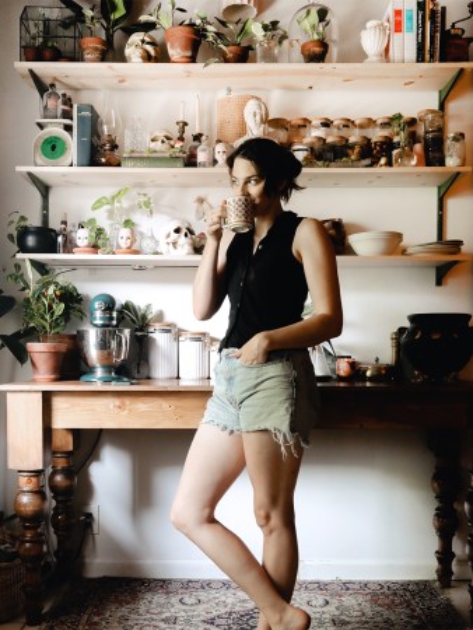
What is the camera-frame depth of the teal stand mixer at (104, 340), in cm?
242.2
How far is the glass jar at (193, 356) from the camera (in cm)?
261.1
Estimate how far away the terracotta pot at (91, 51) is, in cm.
256.8
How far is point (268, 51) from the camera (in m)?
2.609
